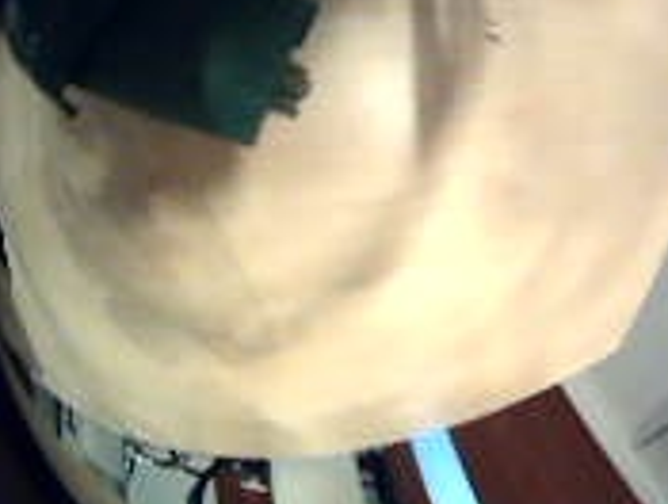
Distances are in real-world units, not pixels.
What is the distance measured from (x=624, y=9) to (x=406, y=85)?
0.089m

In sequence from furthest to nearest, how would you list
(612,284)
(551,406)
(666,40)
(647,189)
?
(551,406) > (612,284) > (647,189) > (666,40)

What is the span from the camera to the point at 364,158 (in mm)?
88

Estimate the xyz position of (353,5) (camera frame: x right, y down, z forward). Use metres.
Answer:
(-0.002, -0.062, 0.061)

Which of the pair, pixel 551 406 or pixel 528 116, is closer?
pixel 528 116

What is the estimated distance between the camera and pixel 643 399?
590mm

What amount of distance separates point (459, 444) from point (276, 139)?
5.887 feet

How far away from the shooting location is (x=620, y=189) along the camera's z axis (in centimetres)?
8.6

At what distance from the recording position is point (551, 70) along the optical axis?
0.199ft

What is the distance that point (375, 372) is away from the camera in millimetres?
166

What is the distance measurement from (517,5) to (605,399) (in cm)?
143.4

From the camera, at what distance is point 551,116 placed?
0.071 metres

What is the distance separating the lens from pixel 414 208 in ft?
0.322

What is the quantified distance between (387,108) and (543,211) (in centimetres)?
7.9

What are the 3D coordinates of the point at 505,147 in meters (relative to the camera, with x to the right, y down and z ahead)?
(0.056, -0.035, 0.080)

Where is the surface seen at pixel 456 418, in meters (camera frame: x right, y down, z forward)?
(0.090, 0.153, 0.232)

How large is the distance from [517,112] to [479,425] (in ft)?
5.916

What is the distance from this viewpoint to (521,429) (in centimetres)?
125.1

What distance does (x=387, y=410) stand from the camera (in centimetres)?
20.2

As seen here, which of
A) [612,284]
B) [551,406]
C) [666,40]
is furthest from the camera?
[551,406]

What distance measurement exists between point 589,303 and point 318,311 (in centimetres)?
17.1

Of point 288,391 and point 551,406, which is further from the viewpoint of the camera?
point 551,406

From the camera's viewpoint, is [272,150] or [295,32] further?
[272,150]
